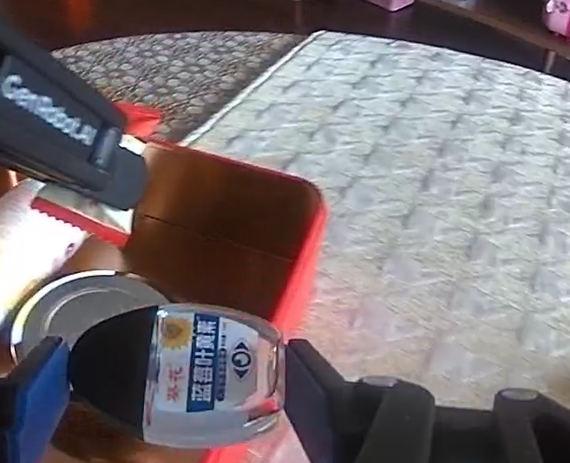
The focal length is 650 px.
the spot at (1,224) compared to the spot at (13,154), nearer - The spot at (13,154)
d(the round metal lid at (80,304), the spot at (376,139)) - 0.267m
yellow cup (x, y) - Not found
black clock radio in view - No
